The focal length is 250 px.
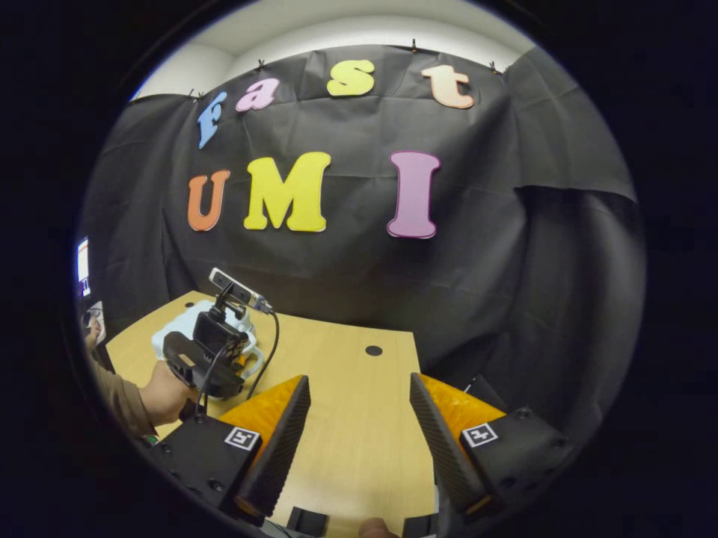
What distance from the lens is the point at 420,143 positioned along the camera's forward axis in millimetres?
728

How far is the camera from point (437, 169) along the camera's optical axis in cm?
74.1

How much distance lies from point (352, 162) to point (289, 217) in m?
0.311

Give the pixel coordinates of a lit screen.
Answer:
[83, 267]

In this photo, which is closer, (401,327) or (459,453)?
(459,453)

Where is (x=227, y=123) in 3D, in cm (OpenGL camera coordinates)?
(-59.9, 79.1, -82.8)

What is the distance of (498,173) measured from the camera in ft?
2.409

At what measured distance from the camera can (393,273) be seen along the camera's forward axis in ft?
2.769

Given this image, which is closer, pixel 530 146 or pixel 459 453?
pixel 459 453

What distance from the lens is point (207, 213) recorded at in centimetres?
92.5

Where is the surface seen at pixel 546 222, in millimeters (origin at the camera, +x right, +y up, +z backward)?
(677, 214, -689)

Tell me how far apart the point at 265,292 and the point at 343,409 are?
1.984 ft

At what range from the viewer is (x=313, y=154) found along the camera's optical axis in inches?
30.62

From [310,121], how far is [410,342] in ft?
3.290

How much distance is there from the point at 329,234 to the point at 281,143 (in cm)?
45.4

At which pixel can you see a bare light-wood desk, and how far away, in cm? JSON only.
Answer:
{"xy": [359, 418], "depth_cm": 47.3}

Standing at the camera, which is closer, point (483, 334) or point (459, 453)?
point (459, 453)

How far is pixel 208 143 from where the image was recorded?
860 mm

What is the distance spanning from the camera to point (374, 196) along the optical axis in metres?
0.780
